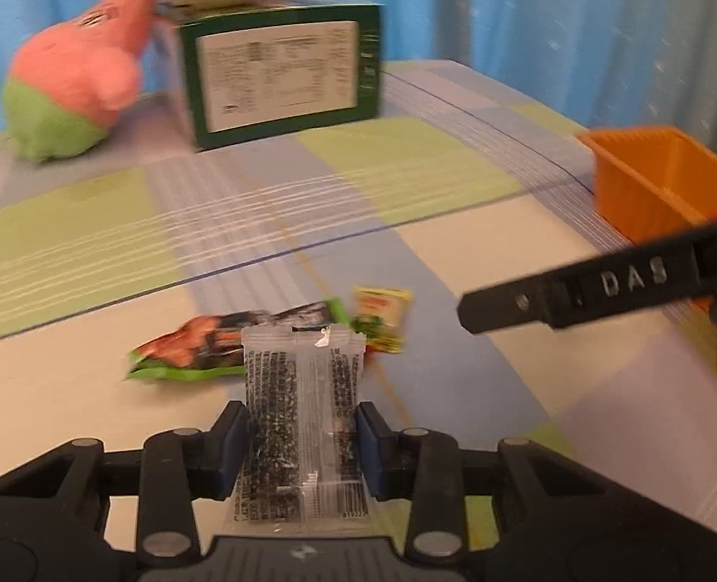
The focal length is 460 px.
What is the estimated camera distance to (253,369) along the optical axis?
0.153 meters

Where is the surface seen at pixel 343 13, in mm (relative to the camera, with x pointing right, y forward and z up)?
(-7, 379, 261)

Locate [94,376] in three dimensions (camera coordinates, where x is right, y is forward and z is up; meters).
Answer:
(-0.136, 0.209, -0.045)

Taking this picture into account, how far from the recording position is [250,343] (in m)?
0.160

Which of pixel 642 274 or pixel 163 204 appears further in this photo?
pixel 163 204

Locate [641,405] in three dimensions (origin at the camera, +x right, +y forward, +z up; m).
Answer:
(0.164, 0.224, -0.063)

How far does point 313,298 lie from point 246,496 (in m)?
0.149

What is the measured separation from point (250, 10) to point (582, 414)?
0.393m

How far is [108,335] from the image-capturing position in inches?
9.06

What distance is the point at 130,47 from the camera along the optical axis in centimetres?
38.6

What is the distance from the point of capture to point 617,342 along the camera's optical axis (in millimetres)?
258

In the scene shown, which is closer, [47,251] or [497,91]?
[47,251]

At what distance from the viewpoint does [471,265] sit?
0.301m

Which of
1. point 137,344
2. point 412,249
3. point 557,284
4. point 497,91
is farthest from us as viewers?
point 497,91

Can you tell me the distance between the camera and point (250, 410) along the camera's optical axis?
5.64 inches

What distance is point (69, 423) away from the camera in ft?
0.612

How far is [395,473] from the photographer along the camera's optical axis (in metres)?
0.097

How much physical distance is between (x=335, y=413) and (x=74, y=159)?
1.305ft

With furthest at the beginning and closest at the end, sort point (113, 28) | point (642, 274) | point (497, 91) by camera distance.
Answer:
point (497, 91)
point (113, 28)
point (642, 274)

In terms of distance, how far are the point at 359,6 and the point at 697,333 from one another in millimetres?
401

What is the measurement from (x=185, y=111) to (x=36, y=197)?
15.7 centimetres

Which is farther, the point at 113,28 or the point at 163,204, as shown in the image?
the point at 113,28

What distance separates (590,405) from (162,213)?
31.0 cm
